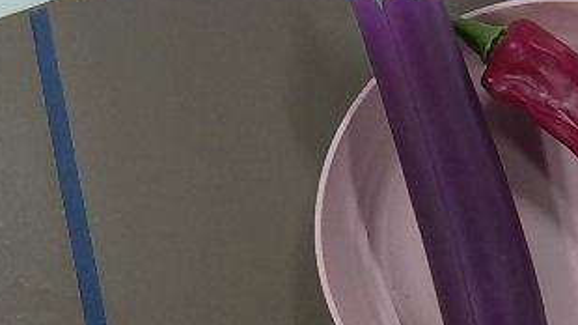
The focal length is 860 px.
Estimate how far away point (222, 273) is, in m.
0.401
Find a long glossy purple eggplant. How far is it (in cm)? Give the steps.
Position in the image: (476, 249)
Edge pixels: (399, 160), (489, 134)
Apparent span = sqrt((489 - 399)^2 + (160 - 134)^2) = 94 px
Real span ≈ 3.8 cm
Depth = focal length * real span / apparent span = 860 * 3.8 / 94 = 34.8 cm
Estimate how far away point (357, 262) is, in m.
0.378
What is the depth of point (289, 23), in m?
0.425
